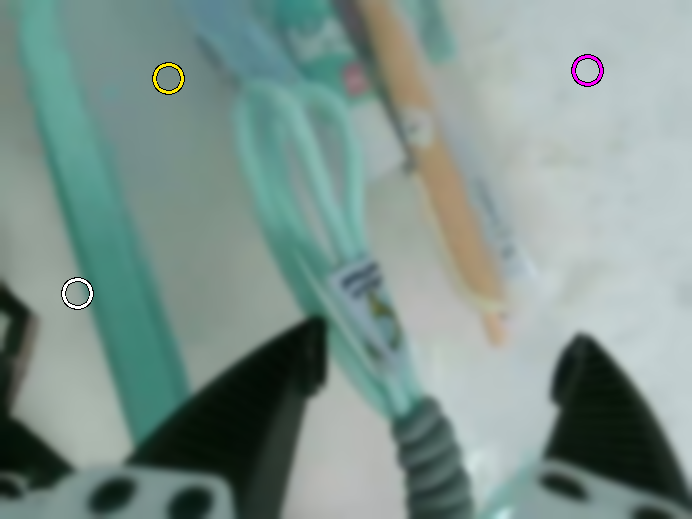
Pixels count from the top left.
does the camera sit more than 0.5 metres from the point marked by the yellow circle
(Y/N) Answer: N
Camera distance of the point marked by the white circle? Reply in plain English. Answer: It's roughly 0.230 metres from the lens.
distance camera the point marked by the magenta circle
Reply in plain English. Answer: The depth is 0.201 metres.
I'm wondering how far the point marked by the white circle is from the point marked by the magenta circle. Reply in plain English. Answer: That's roughly 0.246 metres.
